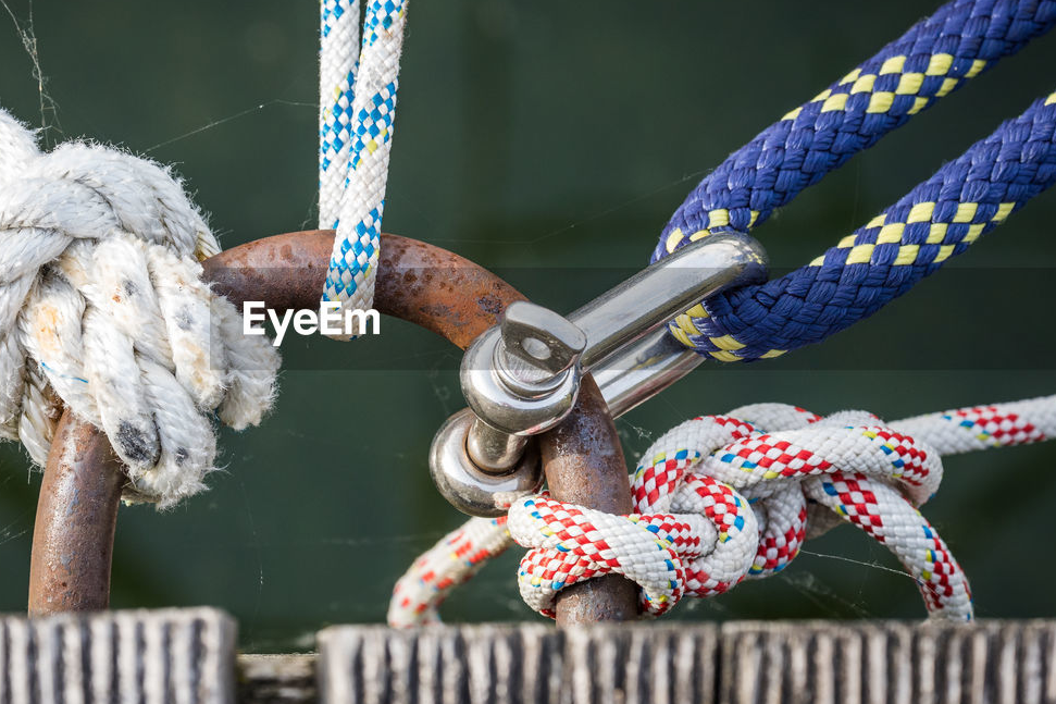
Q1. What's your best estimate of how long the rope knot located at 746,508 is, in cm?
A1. 9.0 centimeters

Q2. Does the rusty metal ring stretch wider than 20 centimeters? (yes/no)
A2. No

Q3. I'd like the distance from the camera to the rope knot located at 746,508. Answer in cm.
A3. 27.1 centimeters

